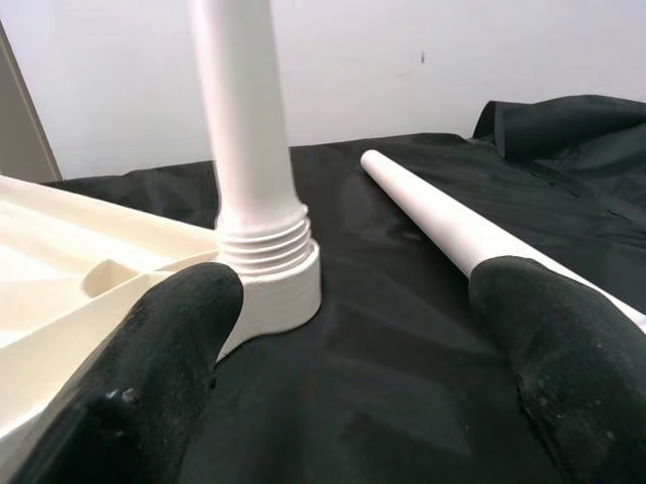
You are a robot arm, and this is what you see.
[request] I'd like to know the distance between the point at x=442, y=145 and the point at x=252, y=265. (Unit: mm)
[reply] 406 mm.
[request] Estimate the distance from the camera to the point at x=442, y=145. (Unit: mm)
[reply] 523 mm.
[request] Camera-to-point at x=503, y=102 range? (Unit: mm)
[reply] 484 mm.
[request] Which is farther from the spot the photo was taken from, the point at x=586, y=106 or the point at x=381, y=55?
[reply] The point at x=381, y=55.
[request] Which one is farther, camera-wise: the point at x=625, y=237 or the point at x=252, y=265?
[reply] The point at x=625, y=237.
